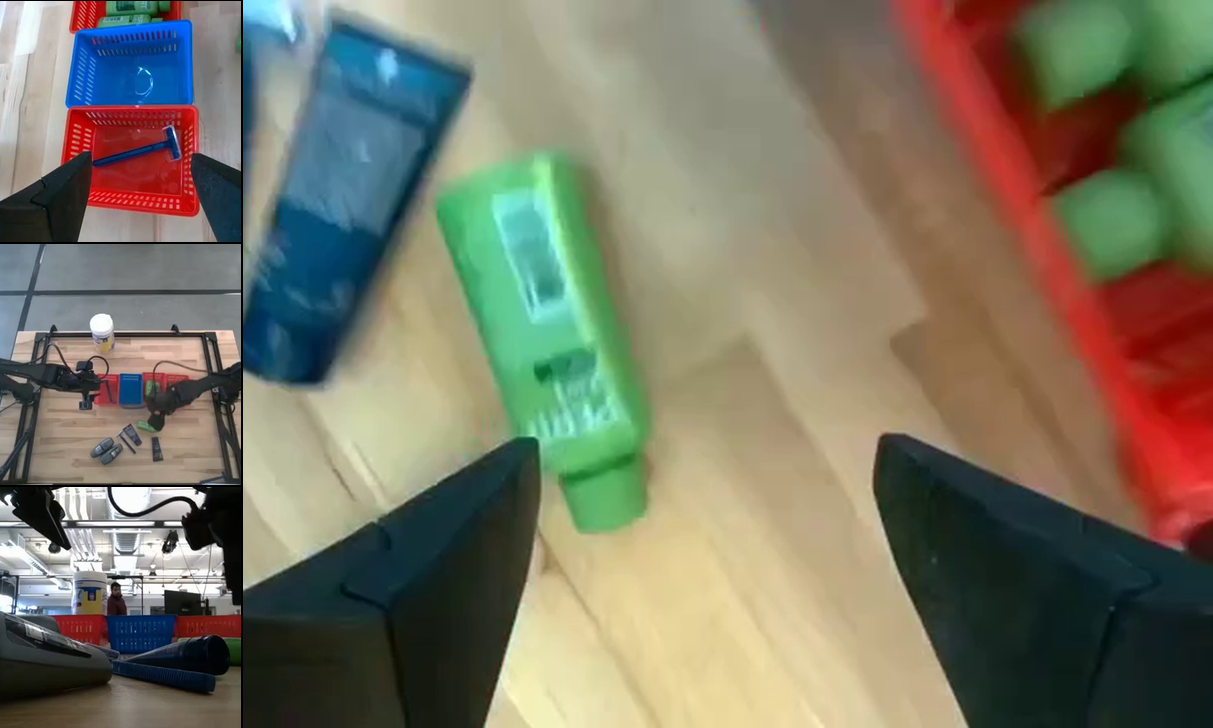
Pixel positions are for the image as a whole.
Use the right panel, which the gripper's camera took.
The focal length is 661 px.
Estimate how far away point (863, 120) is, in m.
0.17
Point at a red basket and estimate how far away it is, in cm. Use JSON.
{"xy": [1110, 364], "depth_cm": 11.3}
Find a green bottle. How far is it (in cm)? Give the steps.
Location: (546, 332)
Opposite edges: (501, 166), (620, 525)
Size in the image = sqrt((620 - 501)^2 + (525 - 166)^2) = 378 px
Actual size ≈ 9.8 cm
Distance from the camera = focal length * actual size / size in the image = 661 * 9.8 / 378 = 17.1 cm
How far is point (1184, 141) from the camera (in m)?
0.13
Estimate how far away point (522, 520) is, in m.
0.10
